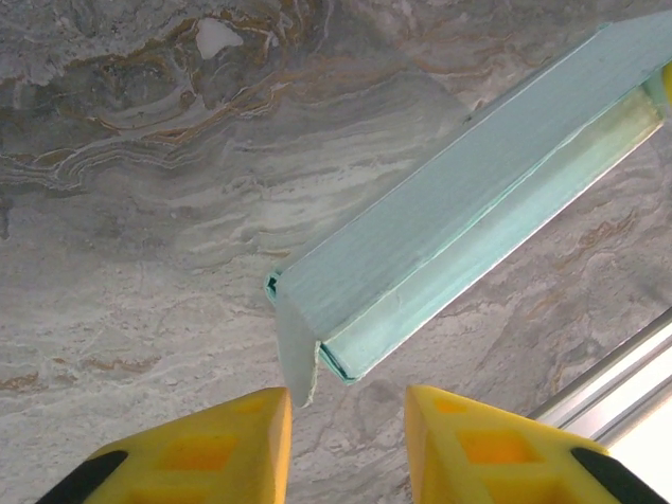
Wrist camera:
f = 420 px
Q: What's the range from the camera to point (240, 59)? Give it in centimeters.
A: Roughly 20.8 cm.
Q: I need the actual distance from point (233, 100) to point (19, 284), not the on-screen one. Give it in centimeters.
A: 13.3 cm
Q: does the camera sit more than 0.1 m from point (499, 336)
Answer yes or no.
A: Yes.
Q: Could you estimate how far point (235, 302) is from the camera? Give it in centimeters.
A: About 22.0 cm from the camera.
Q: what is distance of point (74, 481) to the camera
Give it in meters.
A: Close to 0.057 m.
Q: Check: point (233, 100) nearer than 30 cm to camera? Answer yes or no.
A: Yes.
